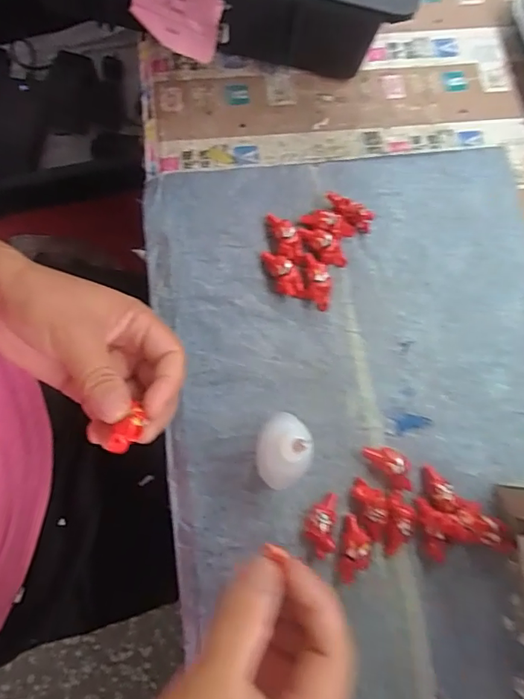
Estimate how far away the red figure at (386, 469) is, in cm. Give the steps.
Edge pixels: (365, 447), (410, 490)
Actual size ≈ 4.2 cm
Apparent size = √((410 - 365)² + (490 - 447)²) = 62 px
Focal length ≈ 480 px
Distance = focal length × actual size / apparent size = 480 × 4.2 / 62 = 32.5 cm
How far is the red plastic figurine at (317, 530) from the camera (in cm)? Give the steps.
Edge pixels: (326, 493), (322, 560)
Actual size ≈ 4.3 cm
Apparent size = √((326 - 322)² + (560 - 493)²) = 67 px
Distance = focal length × actual size / apparent size = 480 × 4.3 / 67 = 30.8 cm
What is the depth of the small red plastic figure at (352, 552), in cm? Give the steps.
Edge pixels: (354, 514), (344, 583)
Actual size ≈ 4.4 cm
Apparent size = √((354 - 344)² + (583 - 514)²) = 70 px
Distance = focal length × actual size / apparent size = 480 × 4.4 / 70 = 30.2 cm
